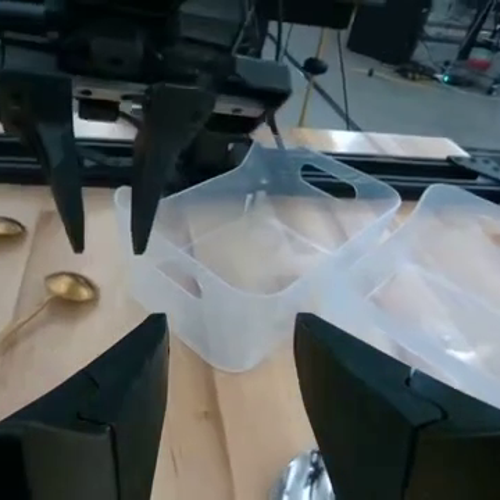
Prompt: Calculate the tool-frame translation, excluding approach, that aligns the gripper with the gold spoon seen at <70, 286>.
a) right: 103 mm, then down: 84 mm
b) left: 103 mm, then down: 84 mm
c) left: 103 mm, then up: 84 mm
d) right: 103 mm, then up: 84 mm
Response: b) left: 103 mm, then down: 84 mm

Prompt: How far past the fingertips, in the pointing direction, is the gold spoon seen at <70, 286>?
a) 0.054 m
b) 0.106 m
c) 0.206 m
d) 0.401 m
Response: c) 0.206 m

